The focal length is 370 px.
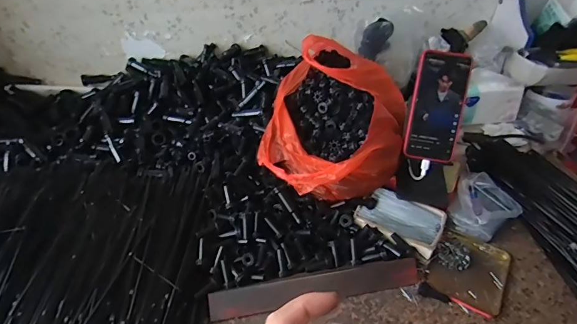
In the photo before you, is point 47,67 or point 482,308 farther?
point 47,67

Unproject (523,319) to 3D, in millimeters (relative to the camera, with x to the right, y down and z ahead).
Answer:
(306, 206, 477)

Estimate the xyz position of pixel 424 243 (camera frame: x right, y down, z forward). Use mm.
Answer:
(197, 118, 534)

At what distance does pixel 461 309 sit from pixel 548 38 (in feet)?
2.340

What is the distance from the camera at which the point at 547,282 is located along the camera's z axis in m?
0.519

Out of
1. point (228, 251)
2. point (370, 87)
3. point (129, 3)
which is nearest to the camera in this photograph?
point (228, 251)

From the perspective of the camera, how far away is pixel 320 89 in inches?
25.02

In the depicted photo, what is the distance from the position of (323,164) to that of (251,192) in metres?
0.127

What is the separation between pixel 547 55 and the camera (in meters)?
0.768

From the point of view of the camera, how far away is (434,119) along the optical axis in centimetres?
56.7

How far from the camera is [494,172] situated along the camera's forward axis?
622 mm

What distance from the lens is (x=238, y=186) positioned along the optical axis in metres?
0.585

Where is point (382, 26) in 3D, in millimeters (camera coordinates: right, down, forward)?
(179, -259, 709)

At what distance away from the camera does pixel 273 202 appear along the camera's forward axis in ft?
1.926

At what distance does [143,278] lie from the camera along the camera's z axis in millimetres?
467

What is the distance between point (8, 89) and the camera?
76.7 centimetres

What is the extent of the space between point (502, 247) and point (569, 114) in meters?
0.380

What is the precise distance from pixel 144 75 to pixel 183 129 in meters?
0.156

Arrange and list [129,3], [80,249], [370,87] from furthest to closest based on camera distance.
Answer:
[129,3] → [370,87] → [80,249]

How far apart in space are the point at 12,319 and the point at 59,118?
18.43 inches

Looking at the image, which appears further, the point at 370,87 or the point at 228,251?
the point at 370,87

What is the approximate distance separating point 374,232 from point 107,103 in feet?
1.920

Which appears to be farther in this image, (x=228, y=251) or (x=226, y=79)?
(x=226, y=79)
